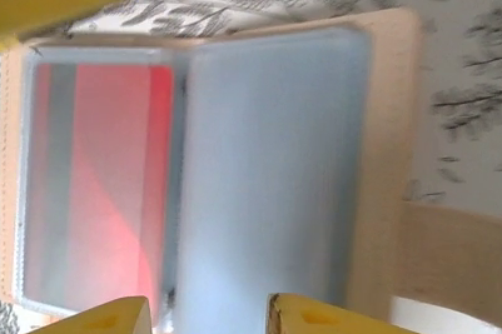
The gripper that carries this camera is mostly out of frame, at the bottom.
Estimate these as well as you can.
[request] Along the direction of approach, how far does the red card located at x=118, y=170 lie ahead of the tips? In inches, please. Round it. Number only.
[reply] 3
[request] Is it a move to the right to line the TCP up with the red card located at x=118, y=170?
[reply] no
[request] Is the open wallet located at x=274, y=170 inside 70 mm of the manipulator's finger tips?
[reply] yes
